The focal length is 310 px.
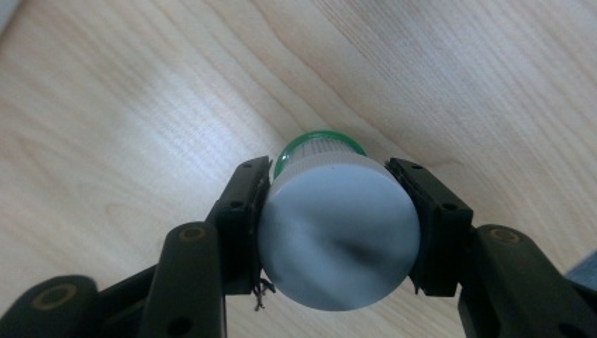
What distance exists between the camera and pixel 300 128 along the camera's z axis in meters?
0.137

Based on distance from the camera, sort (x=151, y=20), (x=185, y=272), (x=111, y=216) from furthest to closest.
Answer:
(x=111, y=216)
(x=151, y=20)
(x=185, y=272)

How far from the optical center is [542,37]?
0.128 metres

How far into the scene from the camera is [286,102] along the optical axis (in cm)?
13.3

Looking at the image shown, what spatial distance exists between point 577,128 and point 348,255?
13.8cm

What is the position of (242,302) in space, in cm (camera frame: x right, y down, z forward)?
(-2.9, 7.0, 16.2)

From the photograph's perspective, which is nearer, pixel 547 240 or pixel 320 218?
pixel 320 218

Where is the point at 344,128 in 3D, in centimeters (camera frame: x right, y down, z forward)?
(2.1, -1.8, 13.7)

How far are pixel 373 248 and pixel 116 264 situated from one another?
0.138m

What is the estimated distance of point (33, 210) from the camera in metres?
0.144

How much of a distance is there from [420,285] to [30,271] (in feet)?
0.603

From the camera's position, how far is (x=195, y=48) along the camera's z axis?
12.6 cm

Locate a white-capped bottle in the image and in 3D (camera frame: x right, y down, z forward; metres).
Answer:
[334, 235], at (0.009, 0.016, 0.076)

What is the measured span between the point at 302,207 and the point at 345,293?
0.026m

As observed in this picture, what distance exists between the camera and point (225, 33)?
124 mm

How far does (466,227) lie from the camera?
7.5 cm

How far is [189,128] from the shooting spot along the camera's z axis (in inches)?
5.33

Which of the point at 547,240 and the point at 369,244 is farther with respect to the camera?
the point at 547,240
